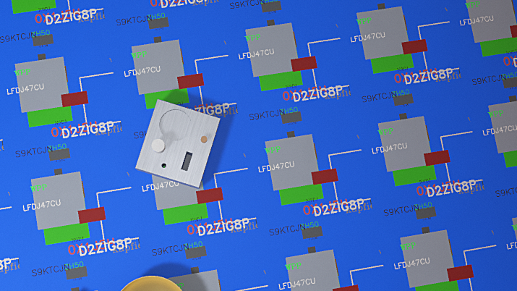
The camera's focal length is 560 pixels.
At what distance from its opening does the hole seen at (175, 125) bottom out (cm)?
0.5
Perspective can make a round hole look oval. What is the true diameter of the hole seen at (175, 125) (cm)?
4.9
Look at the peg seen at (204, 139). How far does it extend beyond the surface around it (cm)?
0.9
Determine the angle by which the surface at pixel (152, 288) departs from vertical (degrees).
58
